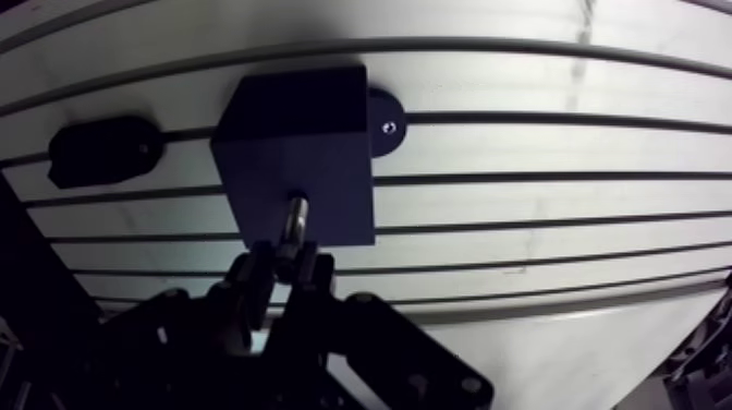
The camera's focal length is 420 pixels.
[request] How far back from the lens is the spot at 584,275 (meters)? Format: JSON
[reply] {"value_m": 0.368}
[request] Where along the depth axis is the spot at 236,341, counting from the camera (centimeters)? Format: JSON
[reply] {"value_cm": 12.5}
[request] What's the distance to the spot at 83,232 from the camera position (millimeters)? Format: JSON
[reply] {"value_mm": 330}
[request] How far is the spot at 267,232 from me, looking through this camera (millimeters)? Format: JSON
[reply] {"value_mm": 223}
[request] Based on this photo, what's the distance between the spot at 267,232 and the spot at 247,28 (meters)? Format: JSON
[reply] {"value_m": 0.115}
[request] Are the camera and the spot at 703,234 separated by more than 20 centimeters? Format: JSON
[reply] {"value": true}
